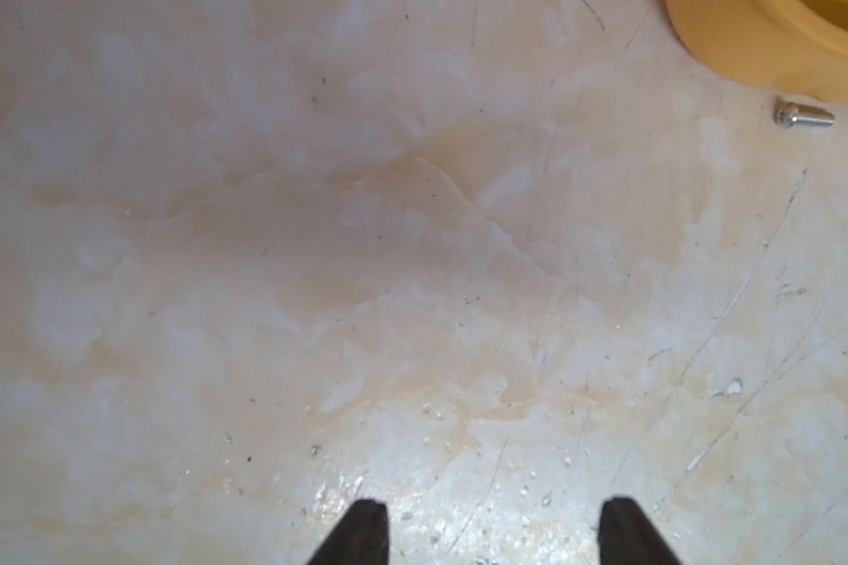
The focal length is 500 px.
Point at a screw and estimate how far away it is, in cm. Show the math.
Location: (793, 113)
Opposite edges: (774, 113), (831, 113)
Apparent span = 831 - 774 = 57 px
Physical span: about 2.5 cm
Depth = focal length * physical span / apparent span = 500 * 2.5 / 57 = 21.9 cm
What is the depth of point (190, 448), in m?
0.181
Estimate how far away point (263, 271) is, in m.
0.184
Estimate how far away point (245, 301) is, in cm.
18.3
